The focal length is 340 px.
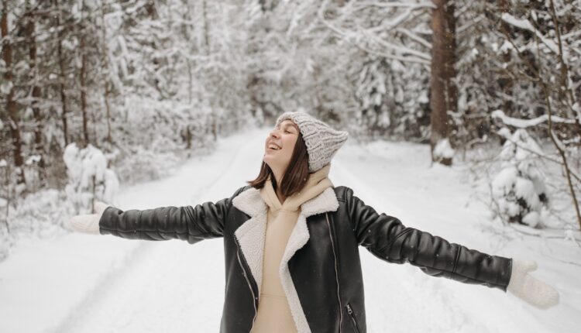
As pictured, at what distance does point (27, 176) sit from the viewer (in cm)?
1135

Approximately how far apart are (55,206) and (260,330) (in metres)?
8.04

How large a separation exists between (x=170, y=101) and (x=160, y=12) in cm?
350

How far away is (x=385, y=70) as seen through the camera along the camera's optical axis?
18000 mm

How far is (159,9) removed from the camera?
13.3 metres

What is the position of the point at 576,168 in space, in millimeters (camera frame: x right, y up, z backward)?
(4175, -28, -5004)

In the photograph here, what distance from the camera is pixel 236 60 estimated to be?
3241 cm

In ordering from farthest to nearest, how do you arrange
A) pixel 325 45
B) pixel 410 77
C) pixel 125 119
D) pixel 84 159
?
pixel 325 45
pixel 410 77
pixel 125 119
pixel 84 159

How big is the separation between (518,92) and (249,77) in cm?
3527

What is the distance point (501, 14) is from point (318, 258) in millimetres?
3250

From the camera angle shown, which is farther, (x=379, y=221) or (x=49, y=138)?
(x=49, y=138)

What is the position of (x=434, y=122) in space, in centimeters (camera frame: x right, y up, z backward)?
(495, 151, -1183)

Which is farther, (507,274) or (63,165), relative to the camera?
(63,165)

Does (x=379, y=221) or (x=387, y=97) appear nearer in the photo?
(x=379, y=221)

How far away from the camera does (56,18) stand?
8.75 m

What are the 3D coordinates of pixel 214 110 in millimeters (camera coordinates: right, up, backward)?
(-5242, 3898, -23812)

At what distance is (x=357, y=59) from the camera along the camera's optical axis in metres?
18.1

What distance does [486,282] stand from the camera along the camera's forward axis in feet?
5.34

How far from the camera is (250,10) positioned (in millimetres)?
13750

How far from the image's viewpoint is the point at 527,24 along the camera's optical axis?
3.92 meters

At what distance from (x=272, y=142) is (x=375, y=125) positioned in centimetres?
1866

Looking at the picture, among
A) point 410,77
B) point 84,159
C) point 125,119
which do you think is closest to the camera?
point 84,159

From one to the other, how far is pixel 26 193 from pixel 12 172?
3.03ft
